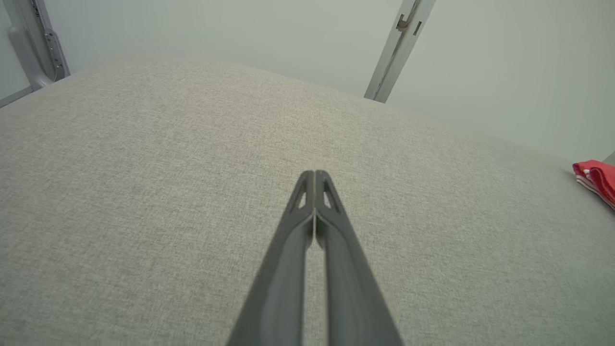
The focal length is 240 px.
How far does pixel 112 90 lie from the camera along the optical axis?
10.81 inches

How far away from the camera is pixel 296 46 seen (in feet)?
2.203

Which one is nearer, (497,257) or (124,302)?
(124,302)

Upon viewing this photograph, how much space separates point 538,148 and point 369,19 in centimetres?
80.0

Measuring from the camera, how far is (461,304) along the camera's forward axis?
17.7 cm

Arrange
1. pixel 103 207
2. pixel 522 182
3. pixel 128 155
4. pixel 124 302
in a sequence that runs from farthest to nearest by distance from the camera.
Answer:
pixel 522 182 → pixel 128 155 → pixel 103 207 → pixel 124 302

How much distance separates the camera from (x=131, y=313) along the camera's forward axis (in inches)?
4.98

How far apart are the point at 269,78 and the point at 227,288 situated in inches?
13.78

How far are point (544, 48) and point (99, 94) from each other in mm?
1034

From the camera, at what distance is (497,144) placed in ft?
1.404

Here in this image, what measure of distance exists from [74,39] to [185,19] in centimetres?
37.1

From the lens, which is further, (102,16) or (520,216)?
(102,16)

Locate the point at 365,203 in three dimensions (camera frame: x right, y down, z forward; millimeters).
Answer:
(54, 41, 226)

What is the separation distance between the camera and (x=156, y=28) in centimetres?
64.5

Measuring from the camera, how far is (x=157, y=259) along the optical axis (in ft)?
0.489

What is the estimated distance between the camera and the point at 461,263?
20.3 cm

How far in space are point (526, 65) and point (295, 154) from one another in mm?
838

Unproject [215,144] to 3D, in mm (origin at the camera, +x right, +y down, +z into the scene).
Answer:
(-98, -17, 237)

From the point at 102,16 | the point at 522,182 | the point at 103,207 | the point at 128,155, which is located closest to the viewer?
the point at 103,207

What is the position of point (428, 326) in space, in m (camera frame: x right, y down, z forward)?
(0.085, 0.120, 0.162)

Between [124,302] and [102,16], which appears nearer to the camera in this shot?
[124,302]

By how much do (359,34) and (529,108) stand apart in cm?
63.4

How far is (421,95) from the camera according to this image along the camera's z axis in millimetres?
746
